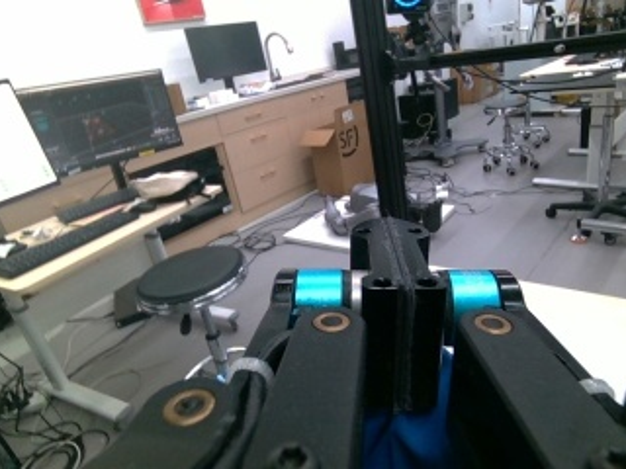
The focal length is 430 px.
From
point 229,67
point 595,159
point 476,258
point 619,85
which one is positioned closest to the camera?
point 619,85

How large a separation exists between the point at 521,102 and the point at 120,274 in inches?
124.69

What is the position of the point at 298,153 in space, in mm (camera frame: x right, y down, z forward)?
(-108, -636, 3352)

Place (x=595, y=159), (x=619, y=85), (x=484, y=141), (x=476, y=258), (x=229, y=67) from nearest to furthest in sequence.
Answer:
(x=619, y=85) → (x=476, y=258) → (x=595, y=159) → (x=229, y=67) → (x=484, y=141)

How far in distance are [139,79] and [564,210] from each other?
219.1 cm

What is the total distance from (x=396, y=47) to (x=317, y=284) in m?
1.451

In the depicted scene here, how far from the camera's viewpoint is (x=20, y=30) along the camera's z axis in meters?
2.411

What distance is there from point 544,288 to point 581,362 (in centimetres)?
21.2

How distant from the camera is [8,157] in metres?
1.449

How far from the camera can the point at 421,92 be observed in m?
3.786

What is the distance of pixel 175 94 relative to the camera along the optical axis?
263.7cm

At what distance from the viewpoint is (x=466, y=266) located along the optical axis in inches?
78.79

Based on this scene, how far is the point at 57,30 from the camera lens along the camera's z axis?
2526 mm

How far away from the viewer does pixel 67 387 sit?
1.651 meters

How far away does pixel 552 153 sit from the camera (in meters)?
3.230

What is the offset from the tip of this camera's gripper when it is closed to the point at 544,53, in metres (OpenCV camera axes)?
(0.566, -0.464, 0.910)

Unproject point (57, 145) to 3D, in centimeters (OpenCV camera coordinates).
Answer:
(-93.1, -32.6, 162.0)

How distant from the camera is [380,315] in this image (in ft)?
0.276

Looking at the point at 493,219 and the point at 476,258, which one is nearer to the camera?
the point at 476,258

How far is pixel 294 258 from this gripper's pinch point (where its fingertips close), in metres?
2.345

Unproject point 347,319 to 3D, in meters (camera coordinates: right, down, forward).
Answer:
(0.006, 0.014, 0.072)

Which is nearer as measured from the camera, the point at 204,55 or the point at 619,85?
the point at 619,85

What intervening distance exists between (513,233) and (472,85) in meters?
3.229

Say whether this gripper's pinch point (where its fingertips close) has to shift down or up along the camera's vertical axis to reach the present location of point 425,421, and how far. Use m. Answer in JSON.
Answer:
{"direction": "down", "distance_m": 0.031}

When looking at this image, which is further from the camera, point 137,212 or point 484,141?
point 484,141

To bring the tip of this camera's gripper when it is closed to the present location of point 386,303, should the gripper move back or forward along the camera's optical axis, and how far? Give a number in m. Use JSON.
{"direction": "back", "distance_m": 0.029}

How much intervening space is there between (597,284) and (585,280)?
0.152 feet
